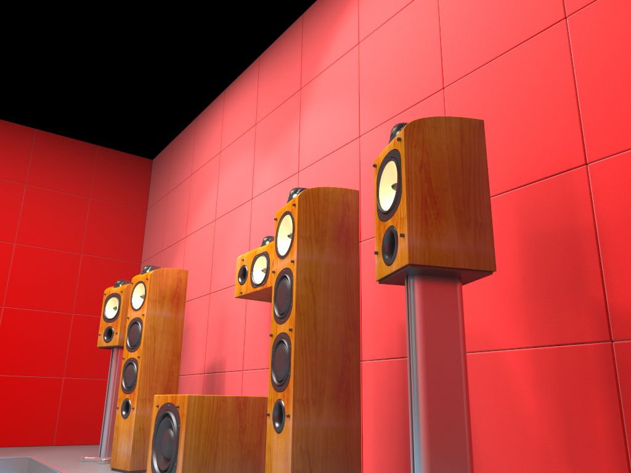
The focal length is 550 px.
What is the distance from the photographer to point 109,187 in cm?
482

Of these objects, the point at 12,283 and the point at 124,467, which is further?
the point at 12,283

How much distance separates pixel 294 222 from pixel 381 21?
126 cm

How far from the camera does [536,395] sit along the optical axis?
1.56m

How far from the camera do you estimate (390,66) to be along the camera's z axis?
7.85ft

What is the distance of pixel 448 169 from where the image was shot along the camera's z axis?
1348 millimetres

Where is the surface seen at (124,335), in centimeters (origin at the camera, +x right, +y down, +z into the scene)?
(-113, 59, 325)

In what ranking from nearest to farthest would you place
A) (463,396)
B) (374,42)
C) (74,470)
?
(463,396) < (374,42) < (74,470)

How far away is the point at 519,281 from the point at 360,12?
1638 mm

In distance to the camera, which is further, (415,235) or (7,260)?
(7,260)

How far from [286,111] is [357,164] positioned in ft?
2.72

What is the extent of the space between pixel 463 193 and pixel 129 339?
84.5 inches

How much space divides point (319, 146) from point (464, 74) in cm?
92

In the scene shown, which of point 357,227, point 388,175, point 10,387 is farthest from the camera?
point 10,387

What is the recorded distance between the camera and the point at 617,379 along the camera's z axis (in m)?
1.39

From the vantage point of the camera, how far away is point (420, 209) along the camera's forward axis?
4.25ft

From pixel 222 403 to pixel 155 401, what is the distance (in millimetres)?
360

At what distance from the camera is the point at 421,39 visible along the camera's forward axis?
7.42 feet

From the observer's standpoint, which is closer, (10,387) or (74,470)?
(74,470)

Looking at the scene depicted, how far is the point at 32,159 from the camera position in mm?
4500

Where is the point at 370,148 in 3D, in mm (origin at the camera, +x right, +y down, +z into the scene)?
(240, -390, 2410)

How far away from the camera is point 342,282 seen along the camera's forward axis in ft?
5.78

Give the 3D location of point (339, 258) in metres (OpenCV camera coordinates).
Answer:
(0.08, 0.07, 1.78)
